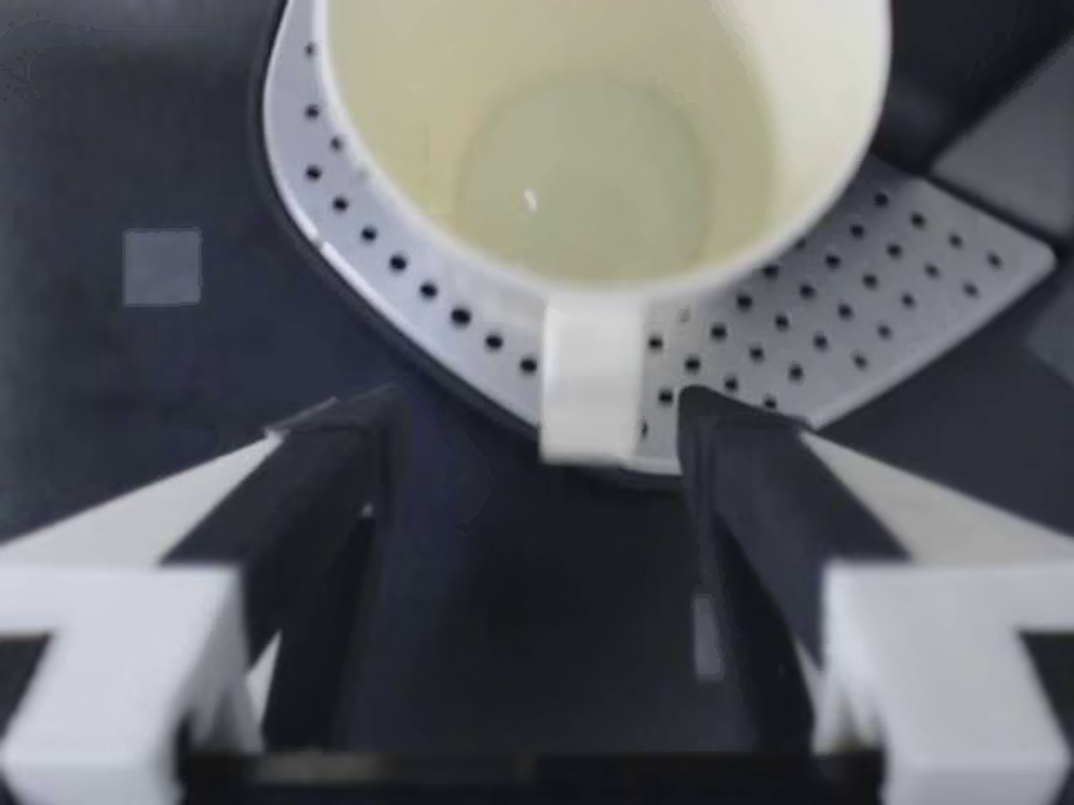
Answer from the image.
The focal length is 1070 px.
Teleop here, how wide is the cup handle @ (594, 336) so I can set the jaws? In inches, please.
around 0.6 inches

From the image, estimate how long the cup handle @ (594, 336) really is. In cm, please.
around 2.5 centimeters

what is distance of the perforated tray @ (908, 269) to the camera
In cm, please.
around 23.0 centimeters

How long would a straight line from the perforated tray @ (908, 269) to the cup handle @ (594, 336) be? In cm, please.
around 10.8 centimeters

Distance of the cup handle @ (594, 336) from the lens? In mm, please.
around 152 millimeters

